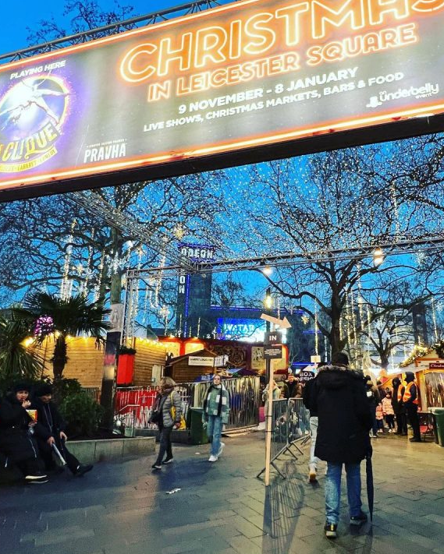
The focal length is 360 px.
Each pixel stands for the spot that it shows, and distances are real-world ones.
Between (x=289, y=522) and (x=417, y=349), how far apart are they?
23.9 meters

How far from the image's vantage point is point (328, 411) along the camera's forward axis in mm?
3851

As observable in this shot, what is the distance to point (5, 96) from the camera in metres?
6.27

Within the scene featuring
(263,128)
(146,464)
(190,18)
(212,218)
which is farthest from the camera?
(212,218)

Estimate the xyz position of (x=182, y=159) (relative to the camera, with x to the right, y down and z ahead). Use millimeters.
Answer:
(-499, -1503, 4798)

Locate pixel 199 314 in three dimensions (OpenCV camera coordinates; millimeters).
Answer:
(-2855, 4968, 47083)

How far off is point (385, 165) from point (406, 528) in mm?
11154

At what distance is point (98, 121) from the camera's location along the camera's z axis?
216 inches

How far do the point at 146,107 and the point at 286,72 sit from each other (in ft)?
6.51

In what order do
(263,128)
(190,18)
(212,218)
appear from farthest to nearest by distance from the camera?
(212,218) → (190,18) → (263,128)

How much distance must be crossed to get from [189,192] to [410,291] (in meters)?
21.5

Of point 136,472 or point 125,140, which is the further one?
point 136,472

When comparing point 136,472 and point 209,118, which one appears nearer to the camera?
point 209,118

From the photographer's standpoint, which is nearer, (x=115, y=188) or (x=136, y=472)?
(x=136, y=472)

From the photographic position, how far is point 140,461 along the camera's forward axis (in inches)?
302

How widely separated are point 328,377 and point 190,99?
406 cm

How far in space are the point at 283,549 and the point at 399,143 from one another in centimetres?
1173

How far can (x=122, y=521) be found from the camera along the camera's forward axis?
154 inches

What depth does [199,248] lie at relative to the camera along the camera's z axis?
16.3 metres

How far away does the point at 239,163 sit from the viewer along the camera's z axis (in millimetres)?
4844

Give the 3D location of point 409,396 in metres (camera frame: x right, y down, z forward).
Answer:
(5.40, 3.45, 9.89)

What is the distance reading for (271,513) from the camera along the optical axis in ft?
13.3

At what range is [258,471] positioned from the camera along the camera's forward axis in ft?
20.5
